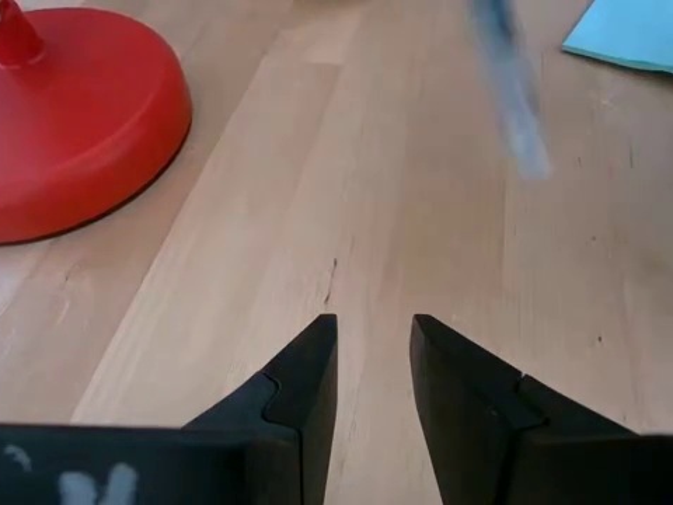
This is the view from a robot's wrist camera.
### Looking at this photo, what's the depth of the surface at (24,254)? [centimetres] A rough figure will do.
That's 19 cm.

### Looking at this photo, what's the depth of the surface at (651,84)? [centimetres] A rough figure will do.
That's 25 cm.

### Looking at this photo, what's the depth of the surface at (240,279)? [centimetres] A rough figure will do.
That's 18 cm.

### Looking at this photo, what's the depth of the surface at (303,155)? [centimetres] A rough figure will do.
That's 22 cm.

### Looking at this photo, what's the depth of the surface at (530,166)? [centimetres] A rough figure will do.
That's 22 cm.

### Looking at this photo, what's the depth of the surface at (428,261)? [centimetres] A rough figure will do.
That's 19 cm.

